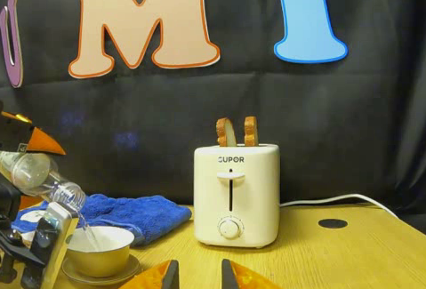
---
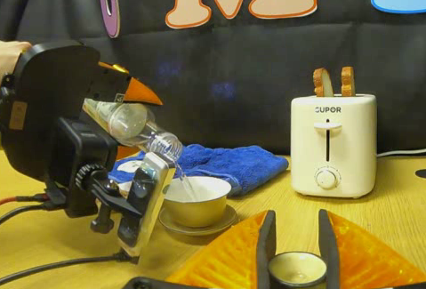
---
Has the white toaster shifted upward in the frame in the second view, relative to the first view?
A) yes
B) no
A) yes
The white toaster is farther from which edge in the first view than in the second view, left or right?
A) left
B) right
B) right
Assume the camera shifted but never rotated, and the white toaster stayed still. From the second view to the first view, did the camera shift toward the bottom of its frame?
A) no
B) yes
A) no
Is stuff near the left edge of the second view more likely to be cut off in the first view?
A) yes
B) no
A) yes
